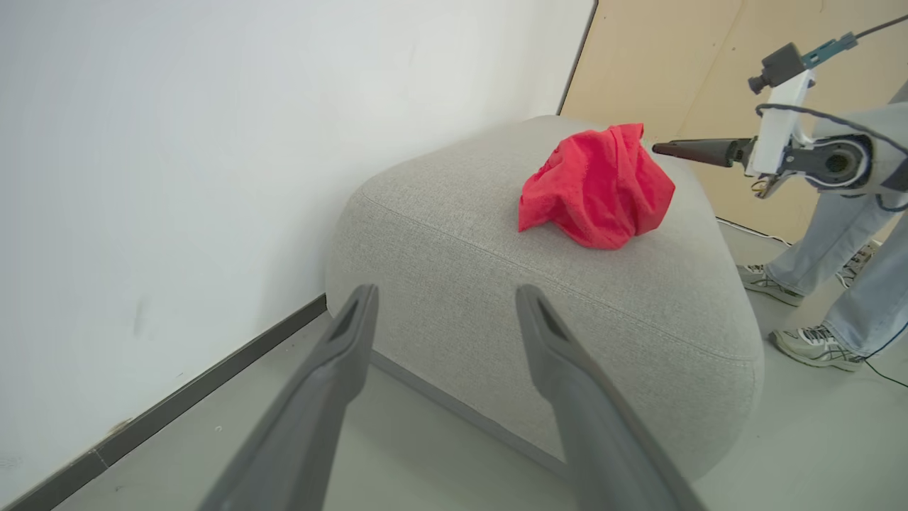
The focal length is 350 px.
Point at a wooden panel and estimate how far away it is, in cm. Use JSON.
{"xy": [674, 57], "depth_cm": 157.0}
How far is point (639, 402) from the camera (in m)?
0.36
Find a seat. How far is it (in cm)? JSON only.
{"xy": [496, 283], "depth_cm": 38.3}
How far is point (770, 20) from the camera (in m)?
1.36
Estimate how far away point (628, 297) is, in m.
0.36
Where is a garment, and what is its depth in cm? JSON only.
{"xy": [596, 187], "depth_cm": 36.3}
